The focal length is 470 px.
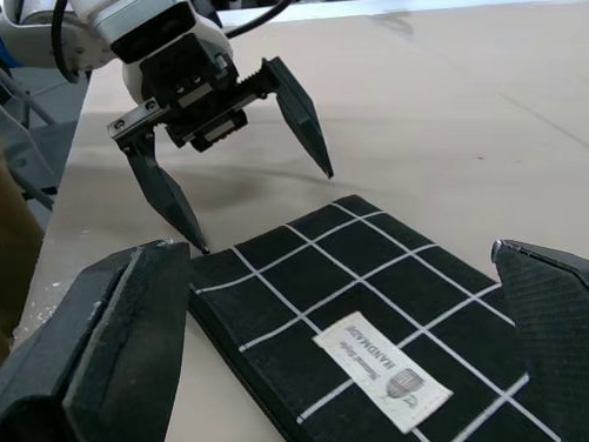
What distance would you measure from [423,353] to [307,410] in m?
0.05

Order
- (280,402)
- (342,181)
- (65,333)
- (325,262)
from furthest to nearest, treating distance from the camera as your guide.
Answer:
(342,181) > (325,262) > (280,402) > (65,333)

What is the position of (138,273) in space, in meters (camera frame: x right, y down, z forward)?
(-0.025, 0.008, 0.075)

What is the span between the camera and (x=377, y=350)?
0.622 feet

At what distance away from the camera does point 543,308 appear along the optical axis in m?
0.08

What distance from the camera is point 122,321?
0.07 metres

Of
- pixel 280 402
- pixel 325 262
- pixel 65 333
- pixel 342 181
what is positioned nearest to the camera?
pixel 65 333

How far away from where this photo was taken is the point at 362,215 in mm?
266

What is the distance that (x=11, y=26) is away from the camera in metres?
0.27

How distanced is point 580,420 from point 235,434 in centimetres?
13.8

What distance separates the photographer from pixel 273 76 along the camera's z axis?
0.879 ft

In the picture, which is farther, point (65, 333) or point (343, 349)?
point (343, 349)

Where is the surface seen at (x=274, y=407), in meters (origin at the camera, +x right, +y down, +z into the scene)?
(-0.008, 0.072, 0.180)

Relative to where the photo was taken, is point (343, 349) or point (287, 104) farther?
point (287, 104)

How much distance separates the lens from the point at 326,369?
18.5 centimetres

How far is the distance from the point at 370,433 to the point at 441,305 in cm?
7.0

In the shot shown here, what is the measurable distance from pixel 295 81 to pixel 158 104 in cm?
8.1

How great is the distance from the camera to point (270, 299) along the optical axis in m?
0.22

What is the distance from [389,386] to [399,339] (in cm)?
2.4

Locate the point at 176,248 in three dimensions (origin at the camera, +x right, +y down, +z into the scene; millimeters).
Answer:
(-24, 6, 93)

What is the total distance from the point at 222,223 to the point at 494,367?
166 mm

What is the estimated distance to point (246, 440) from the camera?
0.18m

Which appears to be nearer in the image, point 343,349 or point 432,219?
point 343,349
